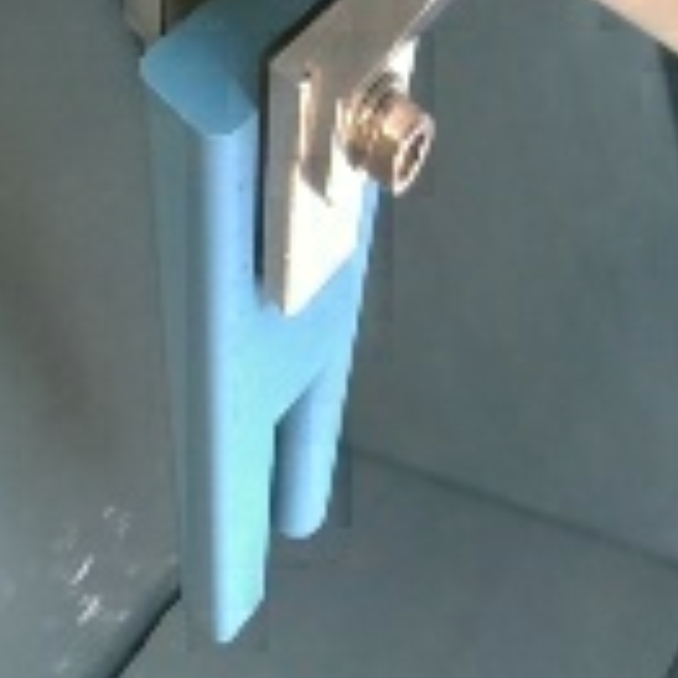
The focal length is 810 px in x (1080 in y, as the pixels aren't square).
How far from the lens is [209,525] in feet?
0.644

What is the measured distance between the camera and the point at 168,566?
1.324 feet

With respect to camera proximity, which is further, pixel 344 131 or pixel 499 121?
pixel 499 121

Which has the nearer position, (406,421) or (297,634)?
(297,634)

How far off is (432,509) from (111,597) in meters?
0.175

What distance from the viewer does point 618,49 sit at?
0.374 meters

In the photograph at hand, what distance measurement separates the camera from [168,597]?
40.5 cm

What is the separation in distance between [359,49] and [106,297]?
27.9cm

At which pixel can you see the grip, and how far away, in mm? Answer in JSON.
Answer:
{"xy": [219, 240], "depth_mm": 139}

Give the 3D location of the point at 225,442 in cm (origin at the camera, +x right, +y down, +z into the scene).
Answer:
(-2.5, 1.7, 17.6)

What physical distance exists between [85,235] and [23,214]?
0.031 m

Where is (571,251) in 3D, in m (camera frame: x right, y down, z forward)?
(0.109, -0.031, 0.405)

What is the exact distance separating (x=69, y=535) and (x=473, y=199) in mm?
225

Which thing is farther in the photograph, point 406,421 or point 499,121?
point 406,421

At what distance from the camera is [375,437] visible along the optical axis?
1.470 ft

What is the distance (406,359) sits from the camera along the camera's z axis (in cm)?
42.9

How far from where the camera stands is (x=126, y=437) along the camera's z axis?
386 mm

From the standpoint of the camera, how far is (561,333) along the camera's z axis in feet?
1.378
